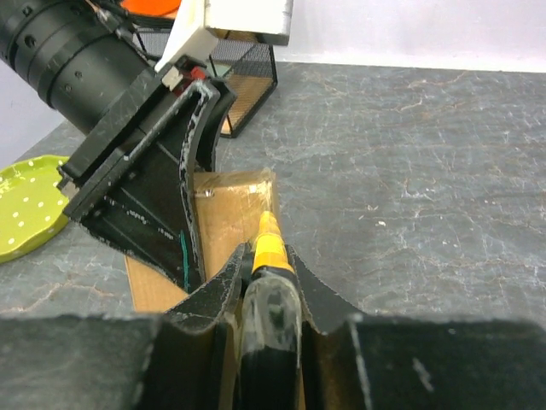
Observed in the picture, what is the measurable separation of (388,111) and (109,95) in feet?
1.394

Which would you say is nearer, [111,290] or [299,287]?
[299,287]

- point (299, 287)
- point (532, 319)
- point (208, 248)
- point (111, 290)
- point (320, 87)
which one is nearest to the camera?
point (299, 287)

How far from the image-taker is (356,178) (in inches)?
16.39

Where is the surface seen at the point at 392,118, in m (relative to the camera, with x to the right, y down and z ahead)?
(0.176, -0.128, 0.485)

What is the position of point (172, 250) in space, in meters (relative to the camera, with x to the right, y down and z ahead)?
(-0.056, 0.025, 0.189)

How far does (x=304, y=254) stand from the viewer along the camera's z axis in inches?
13.93

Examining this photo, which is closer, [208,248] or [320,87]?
[208,248]

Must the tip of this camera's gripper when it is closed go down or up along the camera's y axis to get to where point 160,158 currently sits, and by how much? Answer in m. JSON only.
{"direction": "up", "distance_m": 0.045}

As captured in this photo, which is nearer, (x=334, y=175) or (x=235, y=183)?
(x=235, y=183)

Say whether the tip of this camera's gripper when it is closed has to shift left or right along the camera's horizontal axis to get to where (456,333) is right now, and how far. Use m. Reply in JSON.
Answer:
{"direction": "right", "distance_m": 0.021}

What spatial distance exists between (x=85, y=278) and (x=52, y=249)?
0.259 ft

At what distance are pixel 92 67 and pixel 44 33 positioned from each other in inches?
1.03

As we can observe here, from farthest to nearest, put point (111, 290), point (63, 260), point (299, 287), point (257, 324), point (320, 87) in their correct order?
point (320, 87) > point (63, 260) > point (111, 290) > point (299, 287) > point (257, 324)

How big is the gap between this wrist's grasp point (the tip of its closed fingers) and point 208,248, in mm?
55

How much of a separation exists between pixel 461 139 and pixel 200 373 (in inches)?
19.05

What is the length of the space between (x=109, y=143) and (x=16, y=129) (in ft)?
2.040

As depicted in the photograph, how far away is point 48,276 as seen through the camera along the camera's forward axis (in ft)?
1.270

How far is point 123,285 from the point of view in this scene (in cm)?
36.2

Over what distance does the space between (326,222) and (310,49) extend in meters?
0.414

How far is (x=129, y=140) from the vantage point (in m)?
0.171

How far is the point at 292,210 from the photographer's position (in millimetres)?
398

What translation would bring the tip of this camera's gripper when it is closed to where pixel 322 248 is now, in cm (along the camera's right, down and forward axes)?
(5.6, 2.4, 20.8)

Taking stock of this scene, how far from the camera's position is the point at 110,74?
0.171 metres

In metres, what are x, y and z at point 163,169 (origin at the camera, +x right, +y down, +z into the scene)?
(-0.056, -0.019, 0.174)

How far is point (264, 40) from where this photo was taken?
0.173 meters

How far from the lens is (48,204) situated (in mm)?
460
